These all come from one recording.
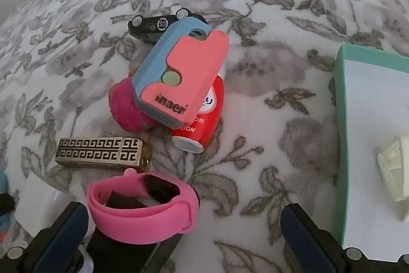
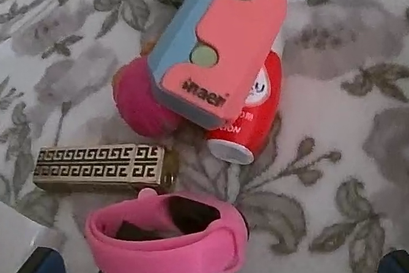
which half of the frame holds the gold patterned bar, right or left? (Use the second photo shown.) Left.
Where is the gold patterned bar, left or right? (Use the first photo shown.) Left.
